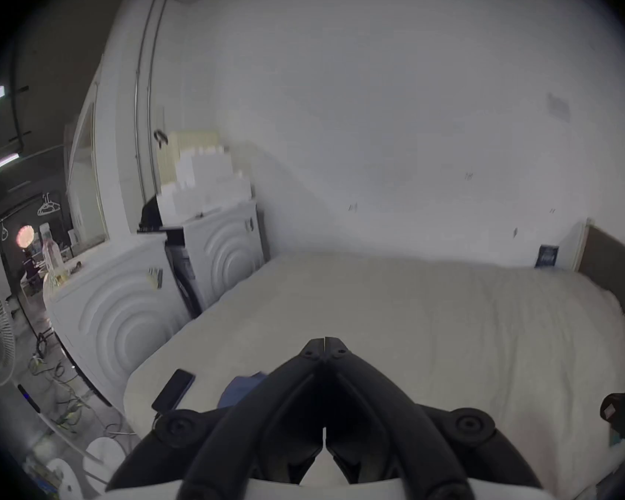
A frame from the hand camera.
Query: So how far away from us is pixel (164, 275) in this picture in cm?
Result: 72.6 cm
Query: What depth does the camera see pixel (282, 293) at in cm?
Result: 86.8 cm
Query: Range to pixel (150, 292) in cm?
Result: 66.1 cm
Query: how far away is pixel (496, 273) from pixel (164, 275)
Give it in cm.
Result: 154.0 cm
Query: Would pixel (191, 305) be more than 200 cm from the camera in this shot?
Result: no
